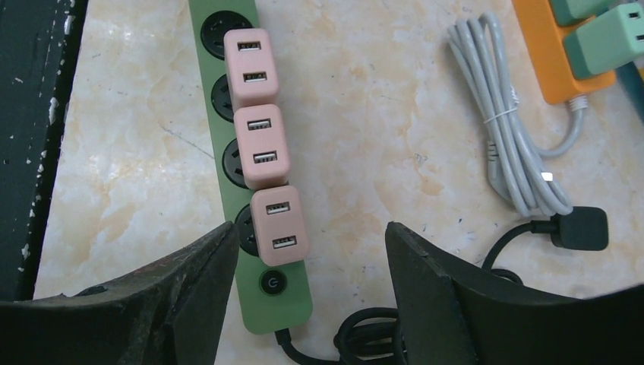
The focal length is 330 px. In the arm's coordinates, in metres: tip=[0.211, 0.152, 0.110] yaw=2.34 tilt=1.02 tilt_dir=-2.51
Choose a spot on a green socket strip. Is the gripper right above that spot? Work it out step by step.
Green socket strip: pixel (273, 312)
Where the gripper would land: (303, 230)
Error right in the picture ≈ -0.010 m
Error up in the picture ≈ -0.052 m
Picture right, in the arm's axes = (cos(yaw), sin(yaw)) = (cos(2.34), sin(2.34)) = (-0.696, 0.718)
Picture up, in the arm's axes = (-sin(yaw), cos(yaw)) = (-0.718, -0.696)
Move = error right × picture right + error up × picture up = -0.010 × (-0.696, 0.718) + (-0.052) × (-0.718, -0.696) = (0.044, 0.029) m
Target = tip + move = (0.211, 0.152) + (0.044, 0.029) = (0.255, 0.181) m
Distance to move = √(0.044² + 0.029²) = 0.053 m
Lined up (within 0.02 m)? 0.053 ≥ 0.02, so no
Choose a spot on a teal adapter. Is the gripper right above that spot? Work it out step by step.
Teal adapter: pixel (604, 45)
Where the gripper would land: (303, 230)
Error right in the picture ≈ 0.239 m
Error up in the picture ≈ 0.145 m
Picture right, in the arm's axes = (cos(yaw), sin(yaw)) = (cos(2.34), sin(2.34)) = (-0.696, 0.718)
Picture up, in the arm's axes = (-sin(yaw), cos(yaw)) = (-0.718, -0.696)
Move = error right × picture right + error up × picture up = 0.239 × (-0.696, 0.718) + 0.145 × (-0.718, -0.696) = (-0.270, 0.071) m
Target = tip + move = (0.211, 0.152) + (-0.270, 0.071) = (-0.059, 0.223) m
Distance to move = √((-0.270)² + 0.071²) = 0.279 m
Lined up (within 0.02 m)? 0.279 ≥ 0.02, so no
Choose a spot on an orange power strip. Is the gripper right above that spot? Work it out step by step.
Orange power strip: pixel (544, 34)
Where the gripper would land: (303, 230)
Error right in the picture ≈ 0.228 m
Error up in the picture ≈ 0.176 m
Picture right, in the arm's axes = (cos(yaw), sin(yaw)) = (cos(2.34), sin(2.34)) = (-0.696, 0.718)
Picture up, in the arm's axes = (-sin(yaw), cos(yaw)) = (-0.718, -0.696)
Move = error right × picture right + error up × picture up = 0.228 × (-0.696, 0.718) + 0.176 × (-0.718, -0.696) = (-0.285, 0.041) m
Target = tip + move = (0.211, 0.152) + (-0.285, 0.041) = (-0.074, 0.193) m
Distance to move = √((-0.285)² + 0.041²) = 0.288 m
Lined up (within 0.02 m)? 0.288 ≥ 0.02, so no
